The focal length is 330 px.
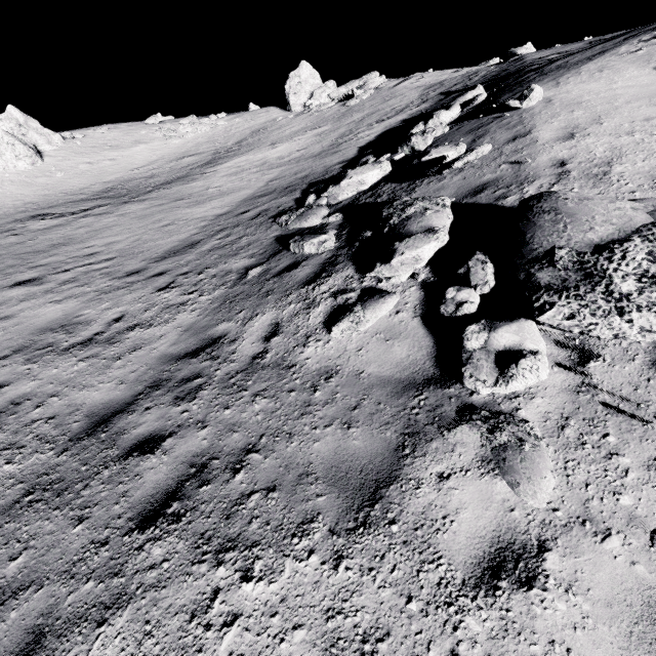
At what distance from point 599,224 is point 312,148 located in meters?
16.5

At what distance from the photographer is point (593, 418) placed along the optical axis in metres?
3.16

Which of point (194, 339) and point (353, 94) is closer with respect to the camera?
point (194, 339)

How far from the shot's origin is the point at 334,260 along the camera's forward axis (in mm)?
6379

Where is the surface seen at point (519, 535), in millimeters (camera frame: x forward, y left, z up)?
(2611, -1522, -1652)

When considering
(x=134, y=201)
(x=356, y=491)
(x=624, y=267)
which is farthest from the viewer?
(x=134, y=201)

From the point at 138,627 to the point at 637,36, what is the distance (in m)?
17.5

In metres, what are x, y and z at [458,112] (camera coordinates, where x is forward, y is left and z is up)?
(10.09, -4.02, 6.63)

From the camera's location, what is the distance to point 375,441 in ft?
11.5

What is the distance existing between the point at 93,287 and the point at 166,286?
106 inches

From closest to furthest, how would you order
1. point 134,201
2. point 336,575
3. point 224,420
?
point 336,575
point 224,420
point 134,201

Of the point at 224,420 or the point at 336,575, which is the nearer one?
the point at 336,575

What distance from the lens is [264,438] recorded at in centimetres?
388

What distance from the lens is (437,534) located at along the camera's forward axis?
8.91 ft

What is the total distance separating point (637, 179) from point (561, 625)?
629 centimetres

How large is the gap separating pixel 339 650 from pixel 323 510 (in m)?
0.93

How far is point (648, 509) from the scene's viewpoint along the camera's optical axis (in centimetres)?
255

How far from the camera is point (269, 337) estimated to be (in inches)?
213

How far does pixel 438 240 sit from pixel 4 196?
1140 inches

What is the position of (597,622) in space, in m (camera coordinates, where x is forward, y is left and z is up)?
(2.18, -1.79, -1.96)

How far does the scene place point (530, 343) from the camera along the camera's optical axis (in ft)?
11.7

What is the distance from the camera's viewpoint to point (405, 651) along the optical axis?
2.25 metres

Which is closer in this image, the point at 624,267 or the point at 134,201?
the point at 624,267
